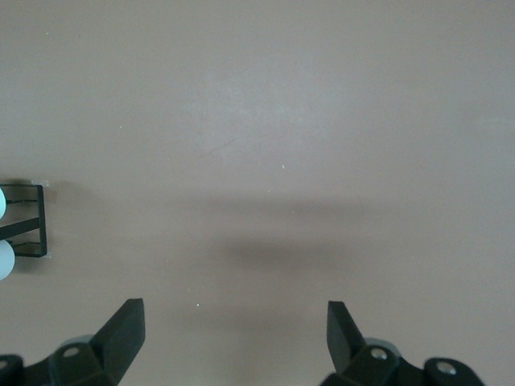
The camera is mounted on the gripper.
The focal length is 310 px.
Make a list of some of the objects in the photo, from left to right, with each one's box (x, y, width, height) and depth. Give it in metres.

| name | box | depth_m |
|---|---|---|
| light blue round object | [0, 240, 15, 40] | 0.485 |
| black metal rack | [0, 184, 47, 73] | 0.550 |

